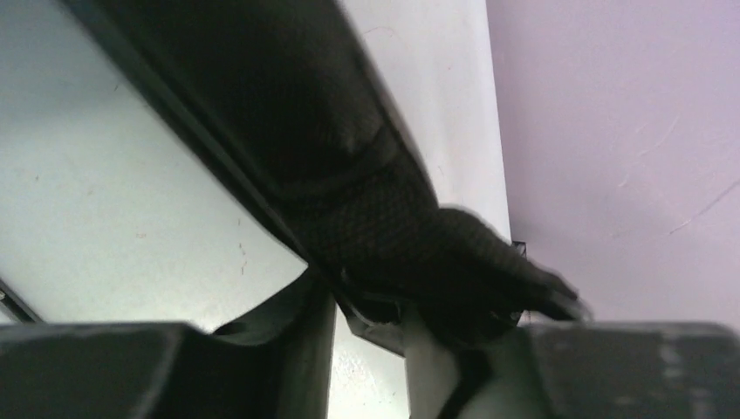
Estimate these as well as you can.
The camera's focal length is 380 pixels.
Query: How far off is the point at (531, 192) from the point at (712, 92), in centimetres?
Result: Around 28 cm.
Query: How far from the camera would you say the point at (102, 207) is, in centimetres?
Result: Estimated at 18 cm.
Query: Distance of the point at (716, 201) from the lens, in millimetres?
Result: It's roughly 529 mm from the lens.
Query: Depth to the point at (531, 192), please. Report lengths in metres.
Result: About 0.68 m from the camera.
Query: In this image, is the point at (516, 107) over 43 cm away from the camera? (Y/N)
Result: Y
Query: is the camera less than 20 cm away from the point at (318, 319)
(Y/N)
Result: Y
